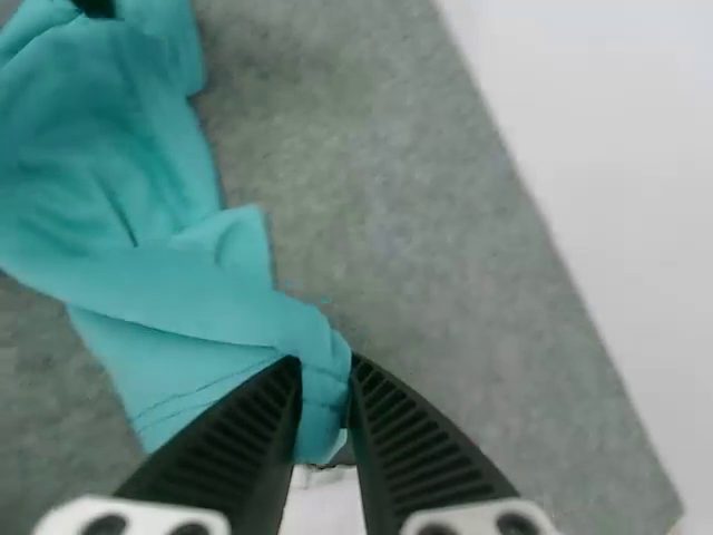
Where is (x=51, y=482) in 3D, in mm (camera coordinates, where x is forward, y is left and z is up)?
(273, 172, -116)

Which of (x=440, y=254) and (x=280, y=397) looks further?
(x=440, y=254)

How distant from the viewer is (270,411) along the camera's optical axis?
4.15 inches

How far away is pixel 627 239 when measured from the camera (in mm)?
483

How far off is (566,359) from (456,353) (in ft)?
0.490

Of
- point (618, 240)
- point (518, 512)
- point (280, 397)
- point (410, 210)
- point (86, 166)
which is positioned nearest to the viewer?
point (518, 512)

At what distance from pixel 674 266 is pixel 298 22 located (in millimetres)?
389

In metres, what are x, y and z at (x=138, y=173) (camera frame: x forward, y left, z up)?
(0.280, 0.128, 0.053)

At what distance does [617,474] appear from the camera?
1.795ft

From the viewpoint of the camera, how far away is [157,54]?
283 millimetres

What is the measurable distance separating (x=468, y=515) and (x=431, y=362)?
0.350 m

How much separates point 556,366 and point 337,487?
0.886ft

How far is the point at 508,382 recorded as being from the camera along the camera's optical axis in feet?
1.533

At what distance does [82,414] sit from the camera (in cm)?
28.3

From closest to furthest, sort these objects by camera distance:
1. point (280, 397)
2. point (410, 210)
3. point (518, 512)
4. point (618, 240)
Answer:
point (518, 512) < point (280, 397) < point (410, 210) < point (618, 240)

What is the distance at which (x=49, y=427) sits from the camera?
0.900 ft

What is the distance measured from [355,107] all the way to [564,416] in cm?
36.3

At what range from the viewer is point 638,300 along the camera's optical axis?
50.3 centimetres

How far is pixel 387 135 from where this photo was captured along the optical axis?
40.8cm

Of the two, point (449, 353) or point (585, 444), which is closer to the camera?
point (449, 353)

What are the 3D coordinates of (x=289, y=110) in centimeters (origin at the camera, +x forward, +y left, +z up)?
(36.2, 5.7, 11.3)

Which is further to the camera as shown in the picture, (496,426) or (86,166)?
(496,426)

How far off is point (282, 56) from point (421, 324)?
0.232 m
